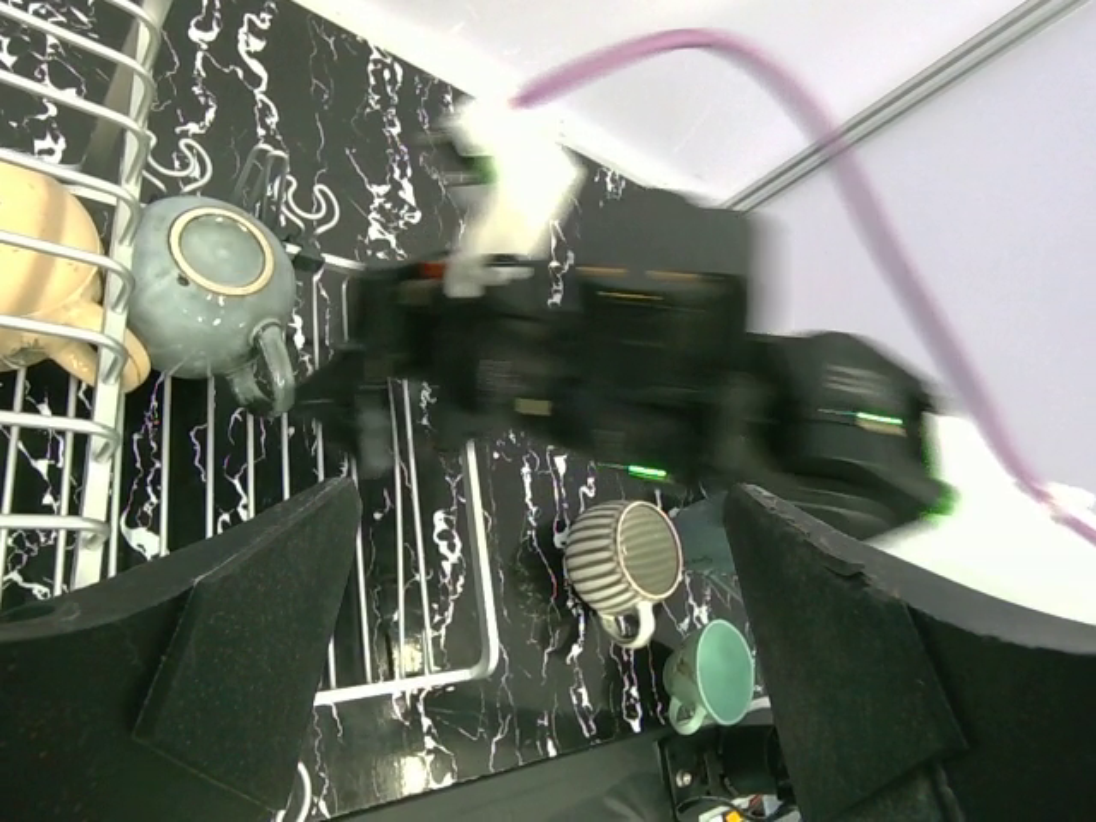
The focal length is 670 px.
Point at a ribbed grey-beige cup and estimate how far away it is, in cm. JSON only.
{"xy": [622, 555], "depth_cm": 59.5}
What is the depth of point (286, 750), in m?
0.109
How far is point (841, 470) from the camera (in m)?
0.236
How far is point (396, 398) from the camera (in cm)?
56.2
